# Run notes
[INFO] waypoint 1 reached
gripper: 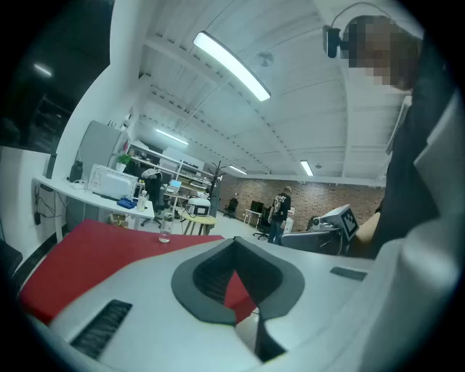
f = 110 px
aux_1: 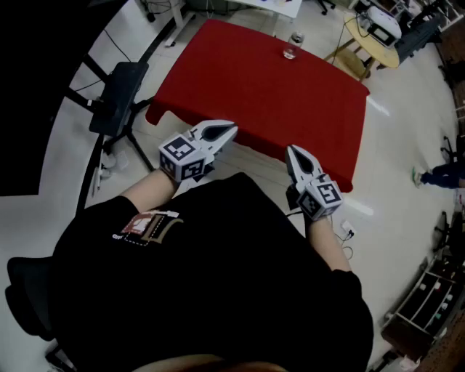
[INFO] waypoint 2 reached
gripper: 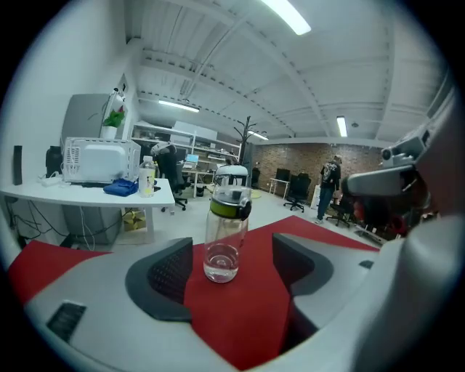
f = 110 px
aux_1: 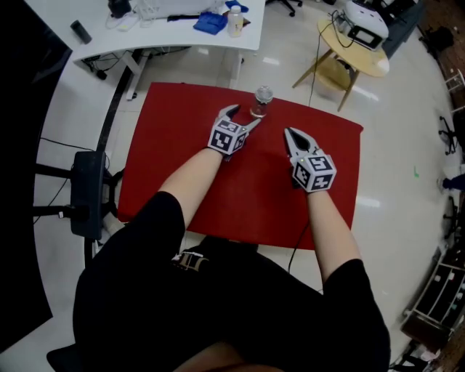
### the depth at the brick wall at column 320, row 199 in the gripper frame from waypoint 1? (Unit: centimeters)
I'd say 361 cm.

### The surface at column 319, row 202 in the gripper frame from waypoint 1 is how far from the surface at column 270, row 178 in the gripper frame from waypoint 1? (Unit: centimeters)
About 244 cm.

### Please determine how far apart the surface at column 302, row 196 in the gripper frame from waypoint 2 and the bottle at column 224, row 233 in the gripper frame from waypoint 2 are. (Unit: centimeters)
roughly 368 cm

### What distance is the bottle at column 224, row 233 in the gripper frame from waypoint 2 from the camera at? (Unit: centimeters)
Approximately 16 cm.

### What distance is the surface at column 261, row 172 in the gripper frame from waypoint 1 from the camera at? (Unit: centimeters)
Maybe 580 cm.

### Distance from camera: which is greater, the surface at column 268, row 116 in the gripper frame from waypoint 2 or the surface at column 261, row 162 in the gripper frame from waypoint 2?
The surface at column 261, row 162 in the gripper frame from waypoint 2, it's more distant.

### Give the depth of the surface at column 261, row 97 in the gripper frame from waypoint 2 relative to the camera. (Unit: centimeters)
It's about 247 cm away.

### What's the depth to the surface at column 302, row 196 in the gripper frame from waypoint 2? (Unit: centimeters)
Roughly 311 cm.

